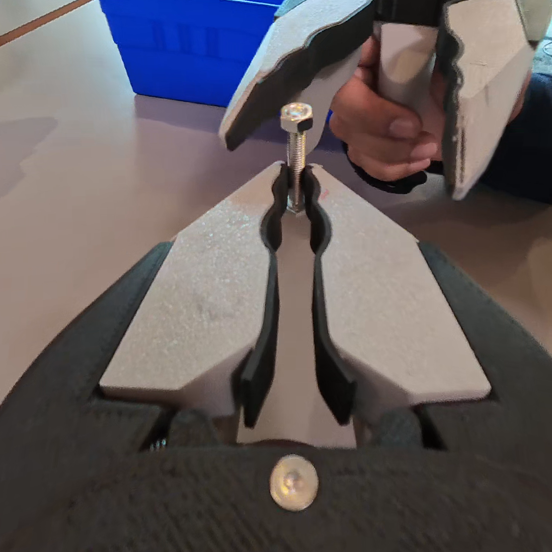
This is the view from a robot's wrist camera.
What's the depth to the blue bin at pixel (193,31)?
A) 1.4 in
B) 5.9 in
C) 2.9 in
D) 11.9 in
D
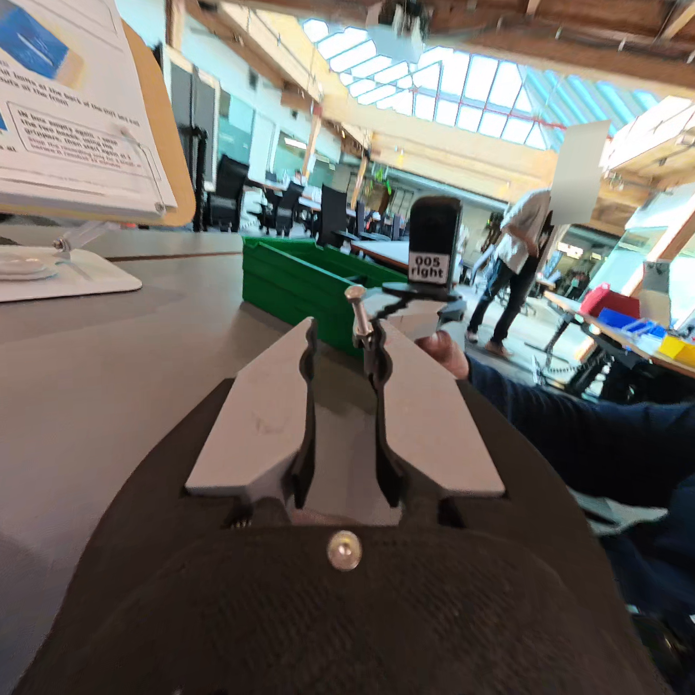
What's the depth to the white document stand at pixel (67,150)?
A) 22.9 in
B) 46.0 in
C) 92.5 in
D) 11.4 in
D
